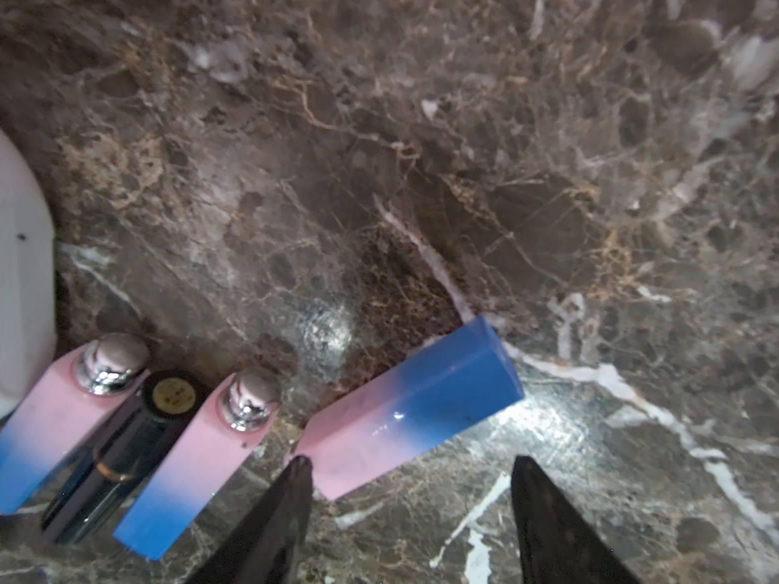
### Follow the gripper's pointing line: does it get within 37mm of the lipstick at (130, 443)?
No

### remaining TCP advance to the lipstick at (130, 443)? A rough figure will do.
~10mm

